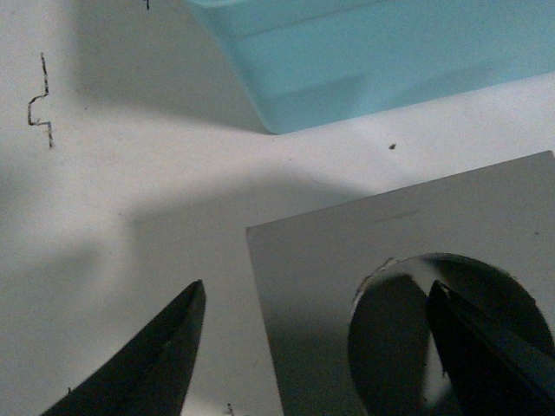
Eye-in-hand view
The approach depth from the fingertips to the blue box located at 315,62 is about 6.4 cm.
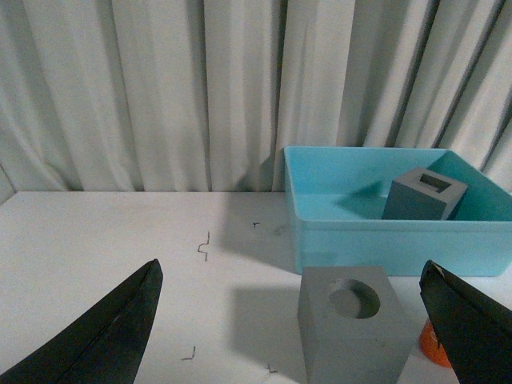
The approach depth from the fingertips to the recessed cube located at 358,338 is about 10.1 cm.
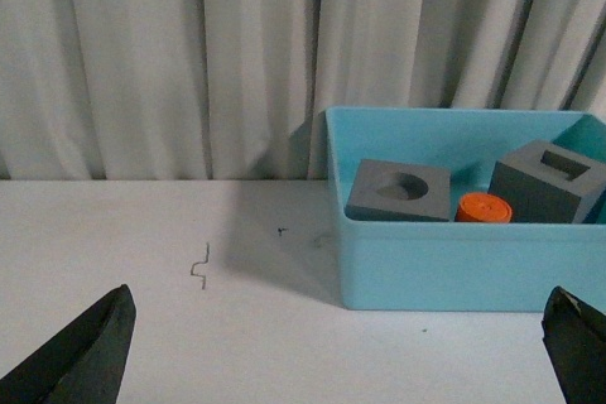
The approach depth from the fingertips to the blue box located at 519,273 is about 25.4 cm.
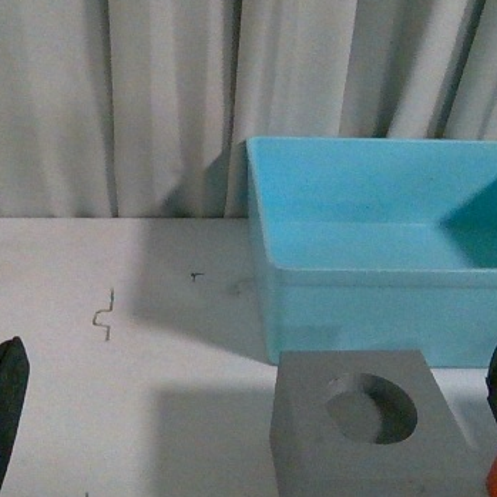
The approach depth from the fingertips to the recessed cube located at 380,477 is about 10.2 cm.
